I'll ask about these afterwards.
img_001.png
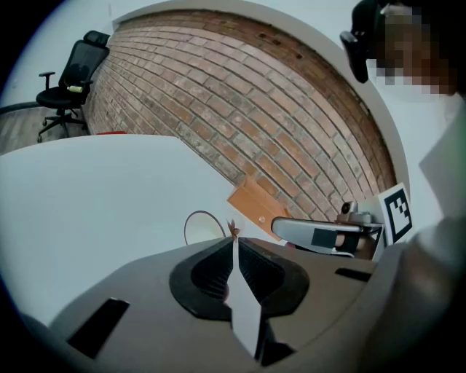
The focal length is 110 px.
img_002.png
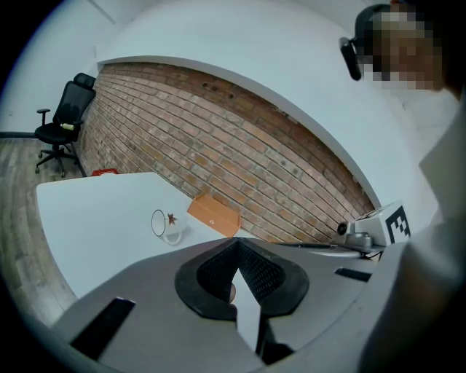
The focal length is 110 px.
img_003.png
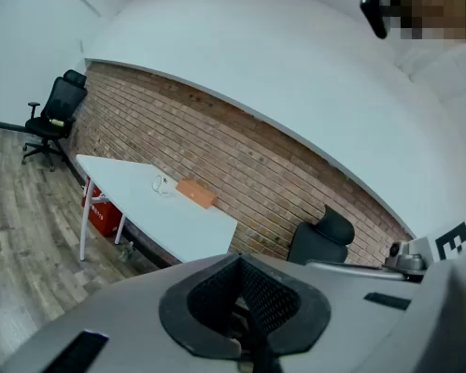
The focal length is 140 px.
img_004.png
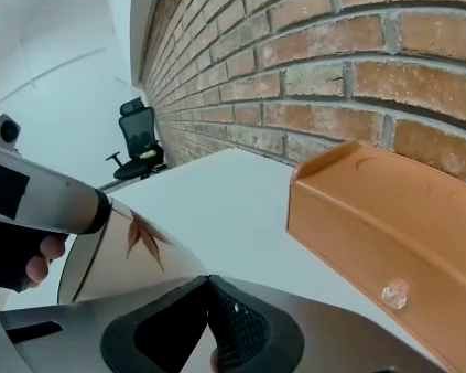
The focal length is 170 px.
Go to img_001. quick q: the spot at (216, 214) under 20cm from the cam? Nope.
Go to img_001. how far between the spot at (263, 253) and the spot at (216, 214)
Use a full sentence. Going straight from the spot at (263, 253) to the spot at (216, 214) covers 19.4cm.
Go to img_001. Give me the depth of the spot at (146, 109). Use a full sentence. The spot at (146, 109) has a depth from the camera of 41.6cm.
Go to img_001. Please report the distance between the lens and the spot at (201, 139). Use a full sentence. The camera is separated from the spot at (201, 139) by 42.5cm.
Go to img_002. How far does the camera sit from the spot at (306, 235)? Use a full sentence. The spot at (306, 235) appears at a camera distance of 59.7cm.
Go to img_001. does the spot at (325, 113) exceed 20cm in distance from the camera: Yep.
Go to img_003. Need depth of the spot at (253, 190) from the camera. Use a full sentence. In camera coordinates, the spot at (253, 190) has a depth of 92.5cm.
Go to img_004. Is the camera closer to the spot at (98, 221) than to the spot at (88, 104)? Yep.
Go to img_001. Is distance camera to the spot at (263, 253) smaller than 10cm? Yep.
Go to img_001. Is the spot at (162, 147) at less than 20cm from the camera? Nope.
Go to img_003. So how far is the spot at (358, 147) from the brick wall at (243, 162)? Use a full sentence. The vector from the spot at (358, 147) to the brick wall at (243, 162) has a length of 76.2cm.
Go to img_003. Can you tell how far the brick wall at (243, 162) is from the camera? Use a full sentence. The camera's distance to the brick wall at (243, 162) comes out to 92.8cm.
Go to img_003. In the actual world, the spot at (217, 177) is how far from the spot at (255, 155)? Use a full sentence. The spot at (255, 155) lies at a distance from the spot at (217, 177) of about 29.5cm.
